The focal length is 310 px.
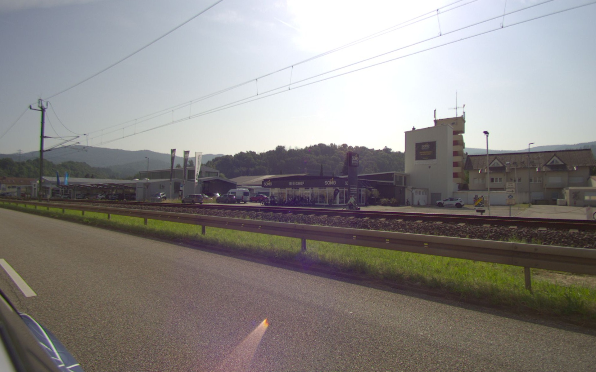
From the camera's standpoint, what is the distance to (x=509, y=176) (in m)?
69.9

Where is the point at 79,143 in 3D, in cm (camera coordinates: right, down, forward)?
(-2647, -493, 3840)

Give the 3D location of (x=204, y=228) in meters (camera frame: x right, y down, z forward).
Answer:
(-3.20, 1.51, 11.08)

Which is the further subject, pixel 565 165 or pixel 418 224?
pixel 565 165

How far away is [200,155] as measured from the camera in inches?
2194

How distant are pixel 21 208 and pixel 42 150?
12.4 metres

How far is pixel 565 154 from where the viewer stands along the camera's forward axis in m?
66.7

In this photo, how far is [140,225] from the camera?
40.2 ft

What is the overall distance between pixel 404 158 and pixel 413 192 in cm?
1111

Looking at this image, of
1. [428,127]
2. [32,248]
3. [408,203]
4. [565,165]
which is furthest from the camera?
[565,165]

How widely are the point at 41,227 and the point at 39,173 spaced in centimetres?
2881

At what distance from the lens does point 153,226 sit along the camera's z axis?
12024mm

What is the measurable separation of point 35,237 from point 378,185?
46.0m

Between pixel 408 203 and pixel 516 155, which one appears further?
pixel 516 155

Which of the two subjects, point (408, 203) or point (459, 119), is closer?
point (408, 203)

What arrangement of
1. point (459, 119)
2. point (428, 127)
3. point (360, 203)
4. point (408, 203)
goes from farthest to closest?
point (459, 119) > point (428, 127) > point (408, 203) > point (360, 203)

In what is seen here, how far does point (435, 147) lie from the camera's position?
58157 mm

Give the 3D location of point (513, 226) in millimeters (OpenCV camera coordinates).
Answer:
(5945, 1079, 8371)

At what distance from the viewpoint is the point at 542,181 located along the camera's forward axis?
66652mm

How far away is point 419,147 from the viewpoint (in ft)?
196

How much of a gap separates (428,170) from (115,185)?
210 ft

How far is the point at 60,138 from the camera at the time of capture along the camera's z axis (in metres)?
38.1

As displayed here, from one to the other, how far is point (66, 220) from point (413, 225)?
56.9ft
